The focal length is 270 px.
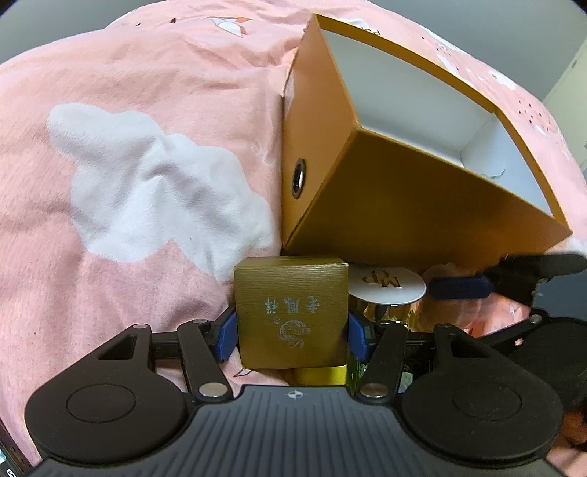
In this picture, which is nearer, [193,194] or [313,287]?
[313,287]

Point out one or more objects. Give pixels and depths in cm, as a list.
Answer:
- small gold box (292, 315): 12.5 cm
- open orange box (403, 205): 13.9 cm

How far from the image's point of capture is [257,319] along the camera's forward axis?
0.125 metres

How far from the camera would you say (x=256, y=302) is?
125 mm

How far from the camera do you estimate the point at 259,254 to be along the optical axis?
179mm

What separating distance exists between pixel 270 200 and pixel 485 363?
0.173m

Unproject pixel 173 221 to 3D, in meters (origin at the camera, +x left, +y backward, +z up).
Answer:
(0.064, -0.135, 0.013)

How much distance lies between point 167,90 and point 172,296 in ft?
0.515

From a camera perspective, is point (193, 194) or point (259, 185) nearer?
point (193, 194)

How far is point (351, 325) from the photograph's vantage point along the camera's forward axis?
0.395ft

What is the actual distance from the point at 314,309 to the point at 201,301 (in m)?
0.054

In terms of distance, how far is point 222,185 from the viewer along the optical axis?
169 millimetres

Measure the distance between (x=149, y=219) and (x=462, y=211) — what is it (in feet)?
0.577

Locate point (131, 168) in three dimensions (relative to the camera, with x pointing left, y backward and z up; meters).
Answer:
(0.088, -0.126, 0.042)

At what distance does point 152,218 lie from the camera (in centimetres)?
12.6

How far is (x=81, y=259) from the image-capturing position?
92mm

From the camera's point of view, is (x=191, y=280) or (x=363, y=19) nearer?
(x=191, y=280)

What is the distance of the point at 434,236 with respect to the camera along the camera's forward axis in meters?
0.166
